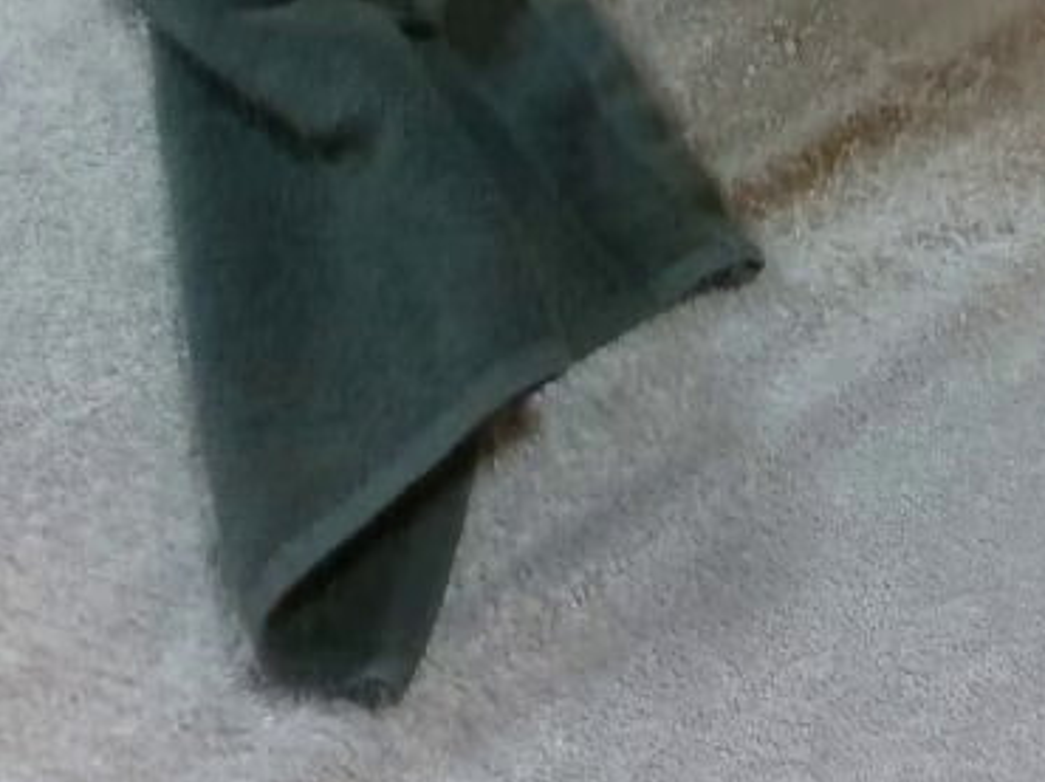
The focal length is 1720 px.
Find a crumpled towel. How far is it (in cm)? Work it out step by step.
Pixel: (396, 196)
Edges: (179, 285), (698, 159)
Size in the image = √((698 - 179)² + (285 - 159)²) = 534 px
Physical size ≈ 14.7 cm
Distance from the camera = focal length × physical size / size in the image = 1720 × 14.7 / 534 = 47.3 cm
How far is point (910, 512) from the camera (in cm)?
44.2
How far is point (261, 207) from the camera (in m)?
0.46
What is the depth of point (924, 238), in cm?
49.8
